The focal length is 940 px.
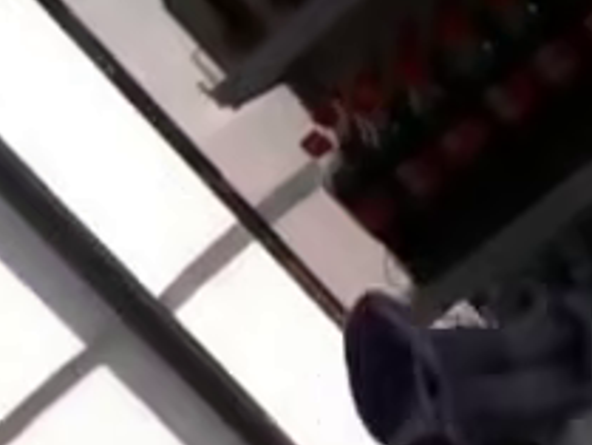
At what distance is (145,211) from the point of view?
1.946 meters

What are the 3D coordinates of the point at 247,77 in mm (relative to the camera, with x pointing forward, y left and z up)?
(1149, 54, 174)

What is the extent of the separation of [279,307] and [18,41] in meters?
0.727

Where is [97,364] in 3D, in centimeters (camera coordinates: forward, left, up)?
(209.4, 42.1, -30.8)

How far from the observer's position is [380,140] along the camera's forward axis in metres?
1.132

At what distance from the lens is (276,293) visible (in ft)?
6.407

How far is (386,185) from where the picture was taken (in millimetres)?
1144

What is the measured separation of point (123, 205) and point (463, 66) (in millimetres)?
1032

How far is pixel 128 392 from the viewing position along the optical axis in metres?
2.099

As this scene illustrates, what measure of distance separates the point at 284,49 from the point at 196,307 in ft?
3.188

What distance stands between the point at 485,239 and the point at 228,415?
1.081 meters

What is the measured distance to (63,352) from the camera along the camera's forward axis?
6.869ft

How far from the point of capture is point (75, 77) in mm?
1879

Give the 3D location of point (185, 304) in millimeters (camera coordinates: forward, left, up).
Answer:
(2002, 223, -172)

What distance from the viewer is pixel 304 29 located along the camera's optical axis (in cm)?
111.2

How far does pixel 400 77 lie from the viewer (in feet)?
3.755
